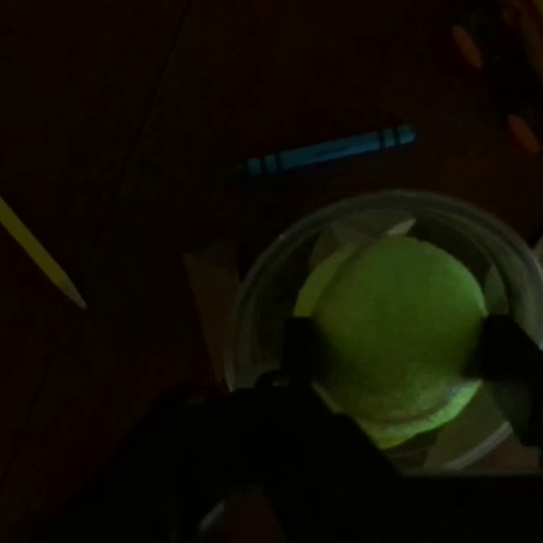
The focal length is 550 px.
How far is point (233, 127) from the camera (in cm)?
24.3
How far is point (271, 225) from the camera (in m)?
0.258
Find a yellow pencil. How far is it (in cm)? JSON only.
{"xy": [50, 268], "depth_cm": 26.2}
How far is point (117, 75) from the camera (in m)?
0.234
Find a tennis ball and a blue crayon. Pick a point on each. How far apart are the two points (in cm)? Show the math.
Tennis ball: pixel (391, 296), depth ≈ 15.3 cm
Blue crayon: pixel (368, 142), depth ≈ 24.1 cm
Difference across the image ≈ 6.4 cm
Depth difference = 24.1 − 15.3 = 8.8 cm
Distance = √(difference across the image² + depth difference²) = √(6.4² + 8.8²) = 10.9 cm
